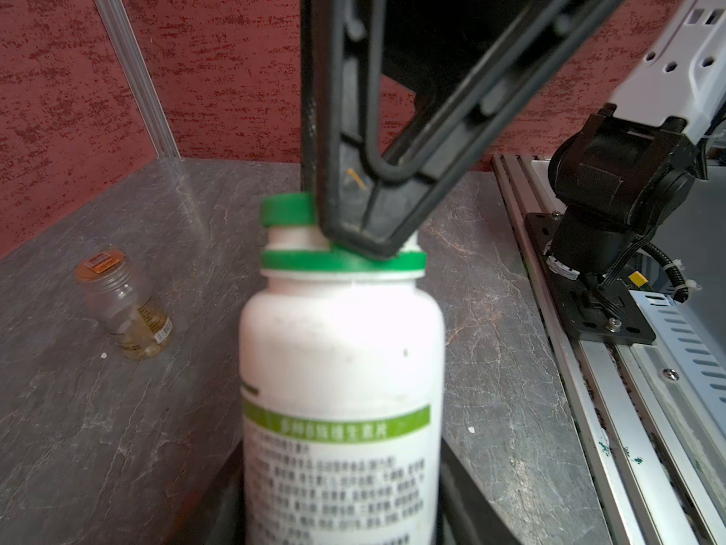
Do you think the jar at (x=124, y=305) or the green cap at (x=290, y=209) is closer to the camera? It's the green cap.
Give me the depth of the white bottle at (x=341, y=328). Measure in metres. I'd say 0.056 metres.
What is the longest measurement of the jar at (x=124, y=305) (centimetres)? 10.2 centimetres or so.
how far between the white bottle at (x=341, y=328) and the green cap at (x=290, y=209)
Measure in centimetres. About 2.4 centimetres.
